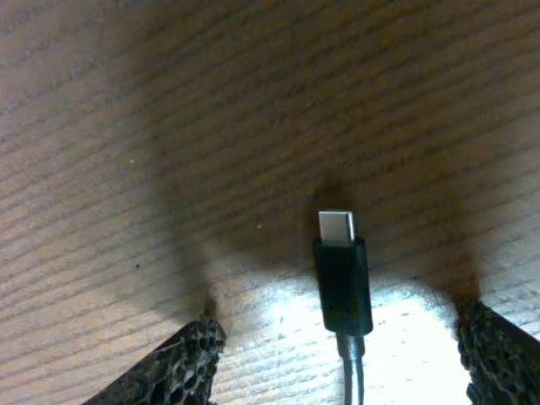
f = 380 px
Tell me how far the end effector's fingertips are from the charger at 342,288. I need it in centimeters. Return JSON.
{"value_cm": 2.1}
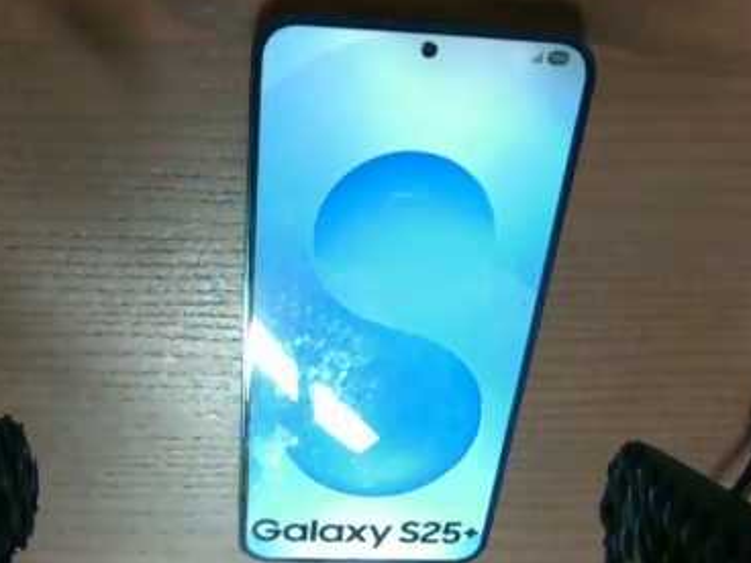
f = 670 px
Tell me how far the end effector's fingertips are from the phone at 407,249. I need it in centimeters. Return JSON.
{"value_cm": 7.6}
